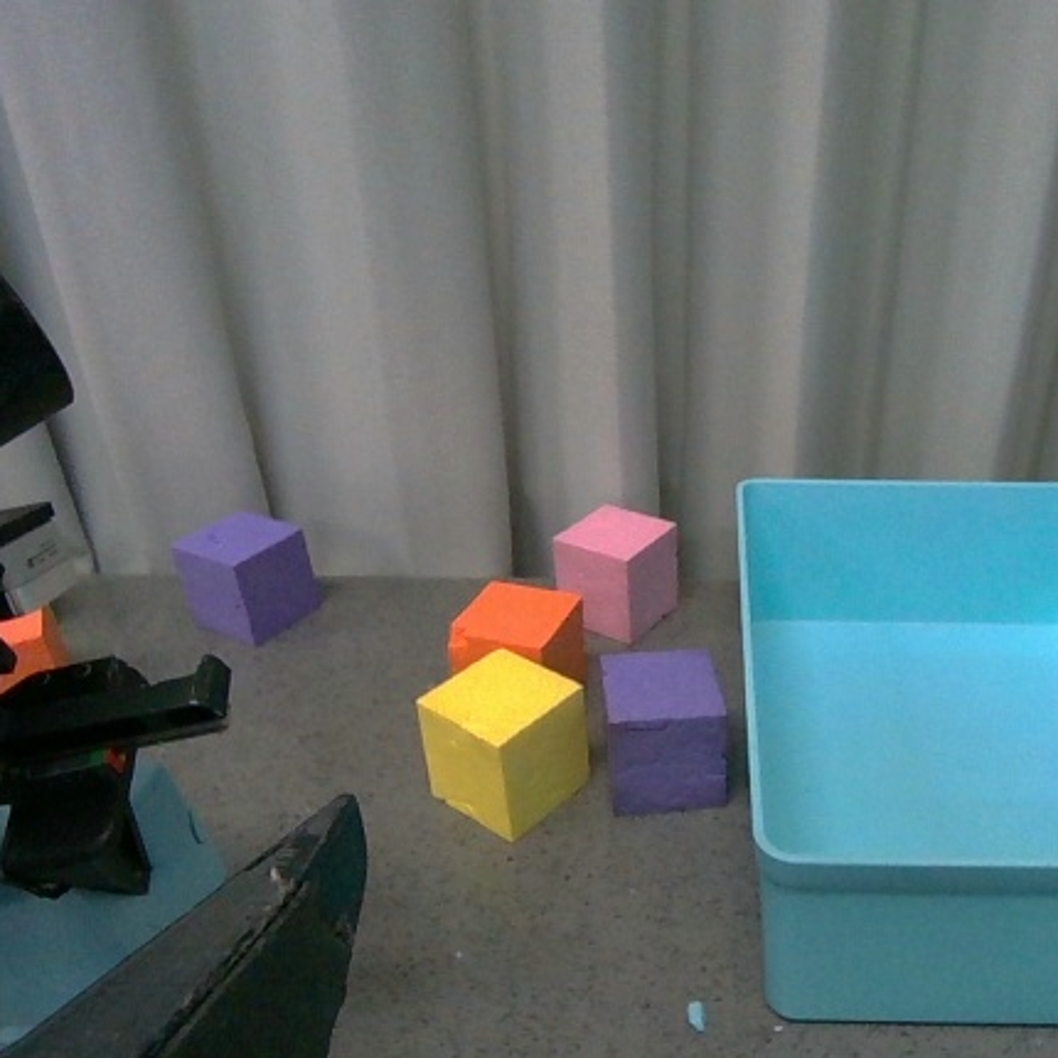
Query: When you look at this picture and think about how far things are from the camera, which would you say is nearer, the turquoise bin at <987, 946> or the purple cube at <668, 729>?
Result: the turquoise bin
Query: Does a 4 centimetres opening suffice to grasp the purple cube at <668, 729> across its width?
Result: no
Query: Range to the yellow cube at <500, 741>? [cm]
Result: 45.7 centimetres
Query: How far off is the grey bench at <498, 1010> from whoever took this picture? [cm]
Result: 40.3 centimetres
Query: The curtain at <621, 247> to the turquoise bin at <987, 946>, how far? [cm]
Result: 45.1 centimetres
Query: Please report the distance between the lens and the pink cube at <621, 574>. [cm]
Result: 62.7 centimetres
